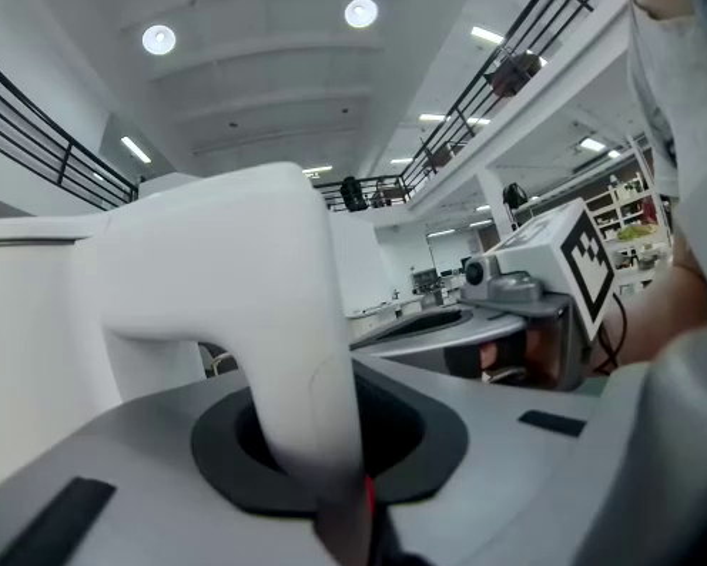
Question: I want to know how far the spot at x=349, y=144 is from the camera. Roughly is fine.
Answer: It's roughly 256 in from the lens.

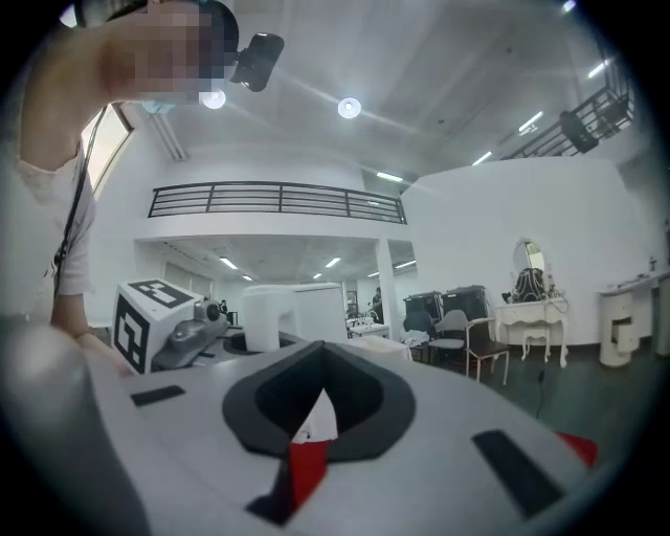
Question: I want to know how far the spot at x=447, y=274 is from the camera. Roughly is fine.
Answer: It's roughly 101 in from the lens.

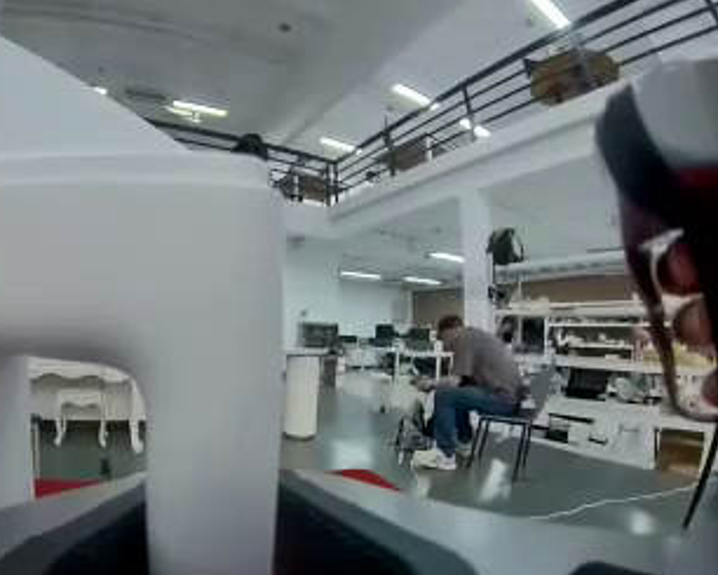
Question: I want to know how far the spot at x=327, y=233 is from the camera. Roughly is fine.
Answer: It's roughly 218 in from the lens.

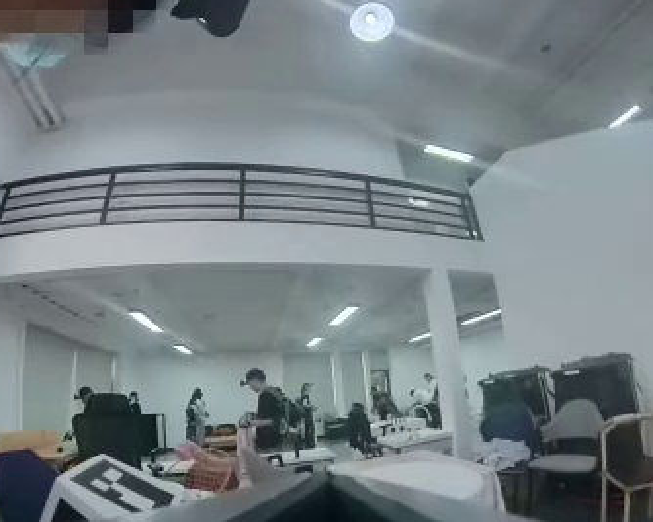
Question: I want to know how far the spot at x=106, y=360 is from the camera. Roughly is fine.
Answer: It's roughly 215 in from the lens.

